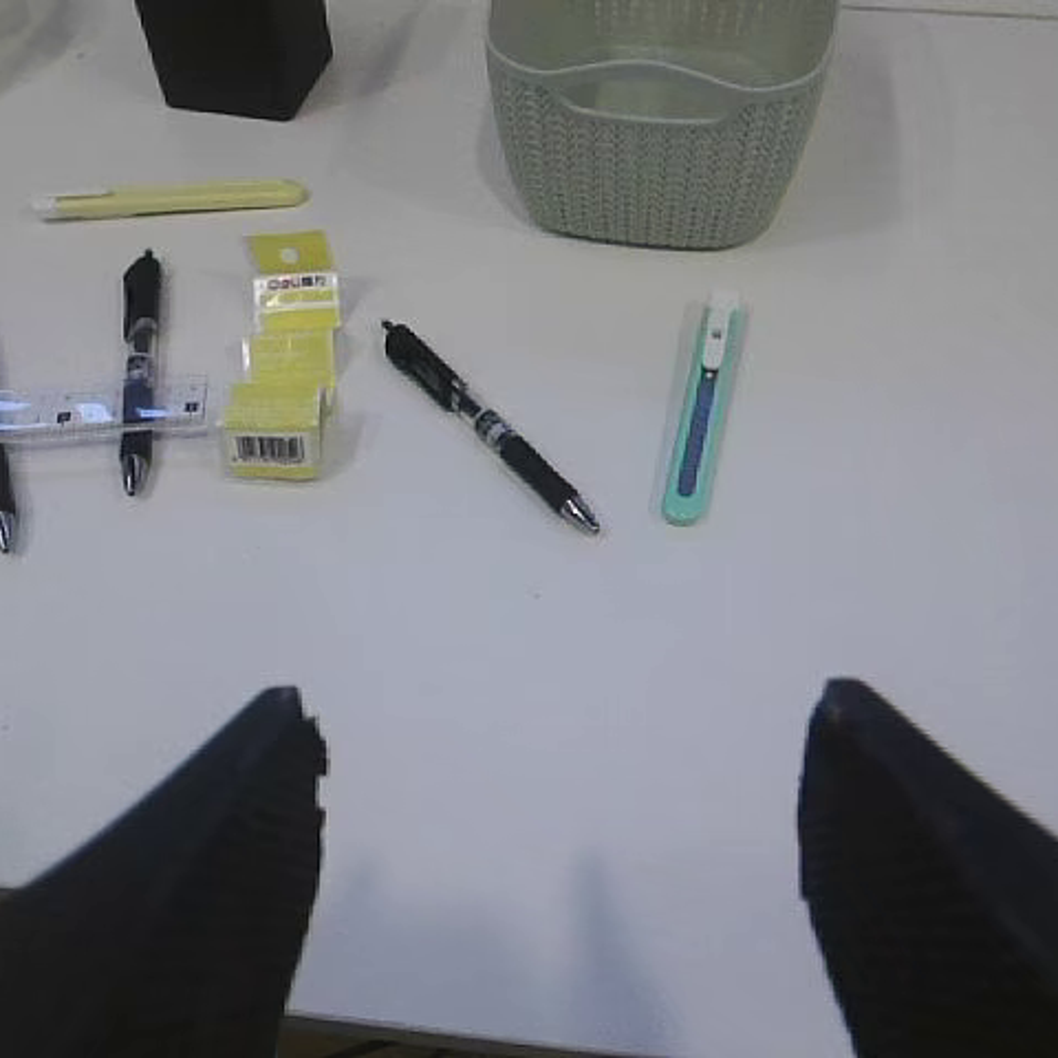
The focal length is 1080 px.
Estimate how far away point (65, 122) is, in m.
0.588
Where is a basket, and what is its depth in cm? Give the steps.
Location: (655, 120)
Edges: (499, 124), (810, 124)
Size in pixels = 810 - 499 = 311 px
True size ~ 13.5 cm
Depth = focal length * true size / size in pixels = 1080 * 13.5 / 311 = 46.9 cm
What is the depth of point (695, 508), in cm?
41.3
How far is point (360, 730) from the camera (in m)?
0.363
